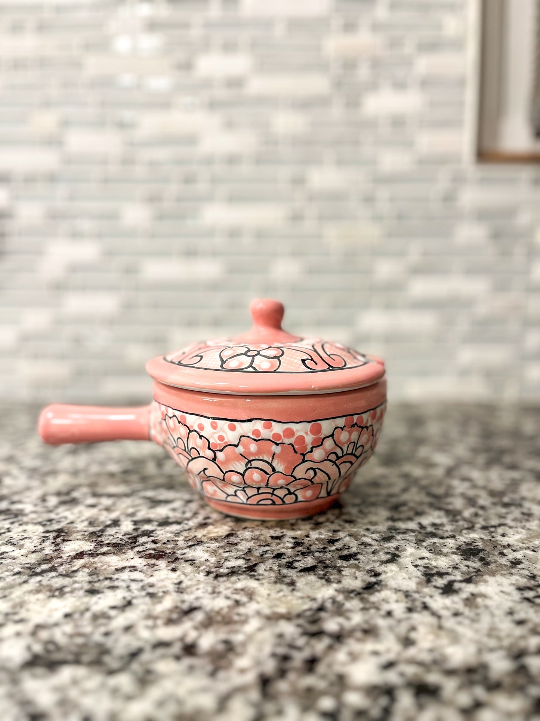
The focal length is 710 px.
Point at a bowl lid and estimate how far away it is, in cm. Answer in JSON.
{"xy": [267, 361], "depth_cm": 37.4}
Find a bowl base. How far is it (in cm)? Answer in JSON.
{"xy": [272, 509], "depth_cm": 39.5}
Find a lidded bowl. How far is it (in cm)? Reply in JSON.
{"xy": [253, 417], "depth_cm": 36.5}
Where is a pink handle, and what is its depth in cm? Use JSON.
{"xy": [92, 423], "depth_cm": 43.3}
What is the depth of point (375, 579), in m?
0.35
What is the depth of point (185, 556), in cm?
37.1
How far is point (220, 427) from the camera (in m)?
0.37
